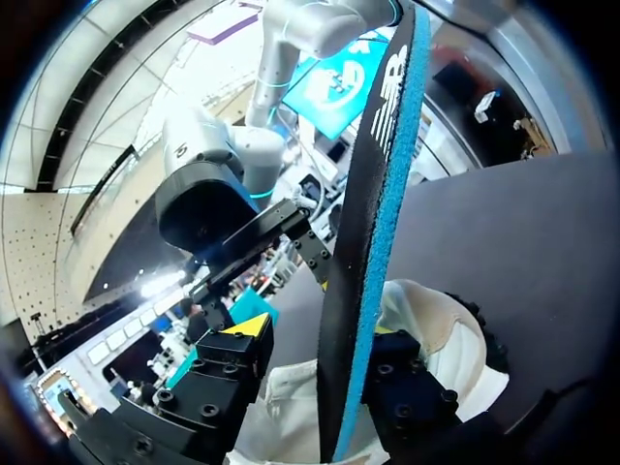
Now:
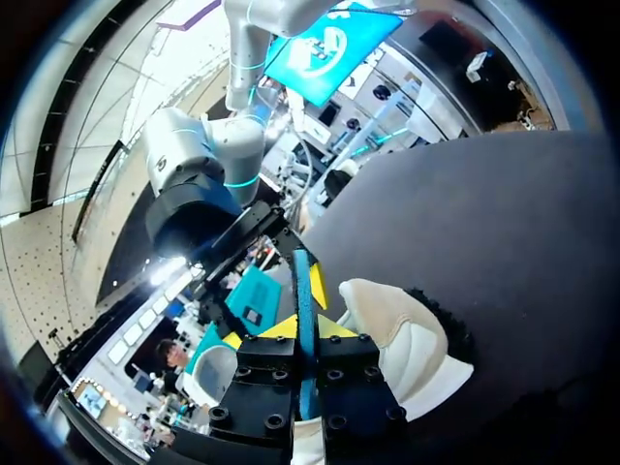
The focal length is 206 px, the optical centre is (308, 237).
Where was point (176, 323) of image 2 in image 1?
[162, 337]
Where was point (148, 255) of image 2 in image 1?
[142, 265]
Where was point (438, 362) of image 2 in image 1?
[480, 370]
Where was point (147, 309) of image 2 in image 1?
[134, 318]
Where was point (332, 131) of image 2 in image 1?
[339, 168]
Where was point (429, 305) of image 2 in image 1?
[470, 309]
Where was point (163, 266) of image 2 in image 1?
[155, 280]
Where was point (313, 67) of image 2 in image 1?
[330, 99]
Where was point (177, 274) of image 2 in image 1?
[169, 290]
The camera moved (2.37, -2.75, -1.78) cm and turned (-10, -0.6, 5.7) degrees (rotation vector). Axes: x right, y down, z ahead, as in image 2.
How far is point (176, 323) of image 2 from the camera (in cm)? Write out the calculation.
Same point in image 1: (162, 337)
Lens distortion: too large to triangulate
Depth by eye ≈ 461.3 cm
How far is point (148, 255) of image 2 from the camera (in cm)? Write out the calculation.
Same point in image 1: (142, 265)
Lens distortion: too large to triangulate
Depth by eye ≈ 481.7 cm
